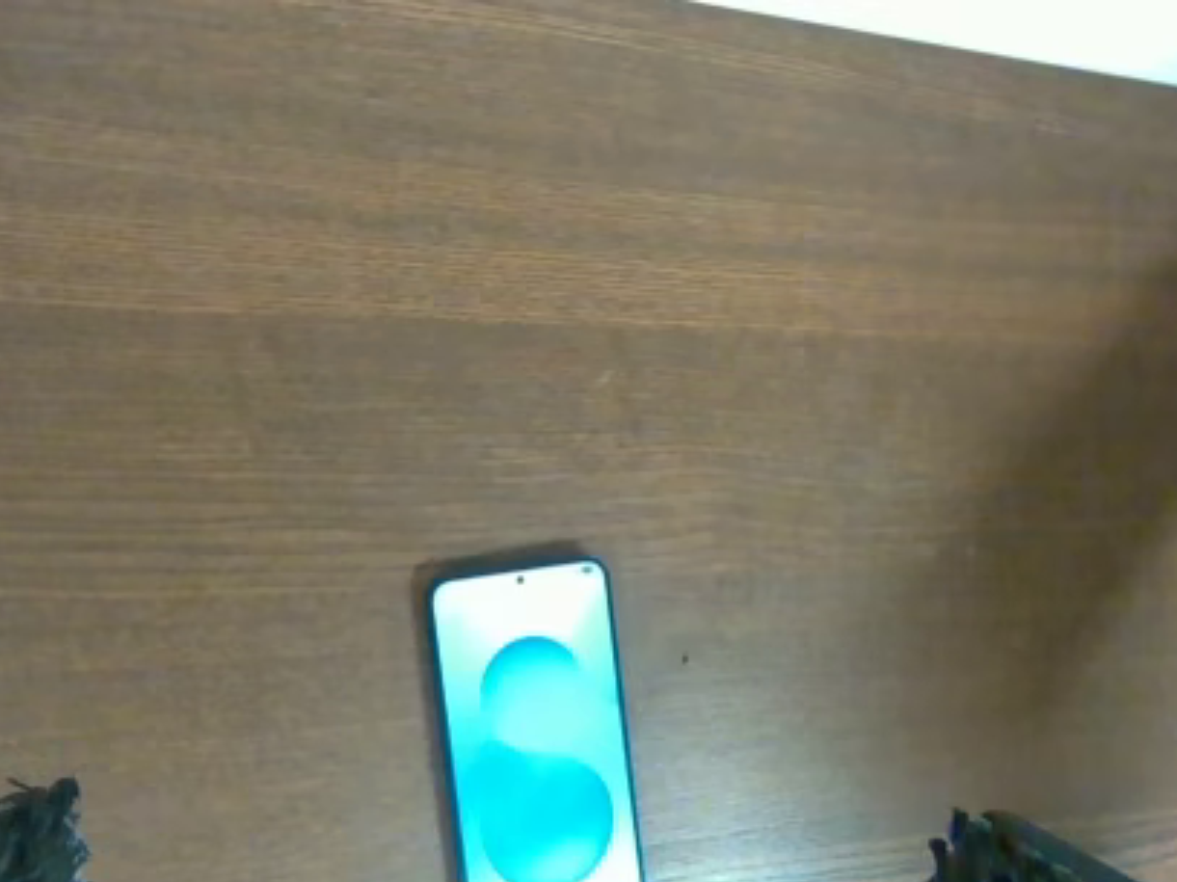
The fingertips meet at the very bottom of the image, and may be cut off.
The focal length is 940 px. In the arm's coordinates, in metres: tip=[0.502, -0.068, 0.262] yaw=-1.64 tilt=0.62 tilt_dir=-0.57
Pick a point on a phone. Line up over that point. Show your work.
Phone: pixel (521, 623)
Where the gripper would land: (289, 662)
Gap right in the picture ≈ 0.088 m
Gap up in the picture ≈ 0.015 m
Picture right, in the arm's axes = (cos(yaw), sin(yaw)) = (cos(-1.64), sin(-1.64)) = (-0.069, -0.998)
Picture up, in the arm's axes = (-sin(yaw), cos(yaw)) = (0.998, -0.069)
Move = gap right · picture right + gap up · picture up = 0.088 · (-0.069, -0.998) + 0.015 · (0.998, -0.069) = (0.009, -0.089) m
Target = tip + move = (0.502, -0.068) + (0.009, -0.089) = (0.511, -0.157) m
Distance to move = √(0.009² + (-0.089)²) = 0.089 m
Lined up to begin with (within 0.02 m)? 0.089 ≥ 0.02, so no
